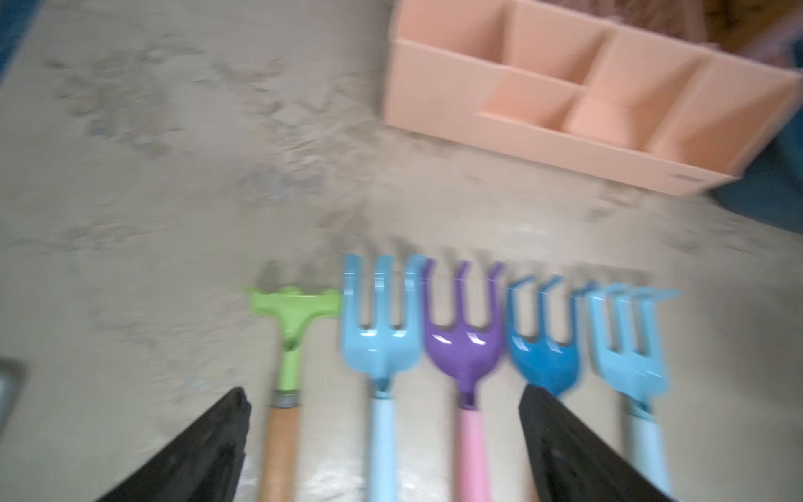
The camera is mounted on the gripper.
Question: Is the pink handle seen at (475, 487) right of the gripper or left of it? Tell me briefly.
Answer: right

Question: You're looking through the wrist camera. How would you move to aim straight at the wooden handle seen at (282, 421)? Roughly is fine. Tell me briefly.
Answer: 73 mm left and 102 mm down, roughly.

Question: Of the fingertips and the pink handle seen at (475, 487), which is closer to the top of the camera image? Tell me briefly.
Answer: The fingertips are nearer the top of the camera image than the pink handle seen at (475, 487).

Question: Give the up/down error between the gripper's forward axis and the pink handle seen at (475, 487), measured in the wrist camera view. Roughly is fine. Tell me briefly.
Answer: Move 146 mm down.

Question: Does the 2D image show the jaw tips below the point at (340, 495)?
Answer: No.

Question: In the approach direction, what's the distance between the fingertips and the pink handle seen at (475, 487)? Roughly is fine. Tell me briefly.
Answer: 43 mm from the fingertips.

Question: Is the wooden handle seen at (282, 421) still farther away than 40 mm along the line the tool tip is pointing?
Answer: yes

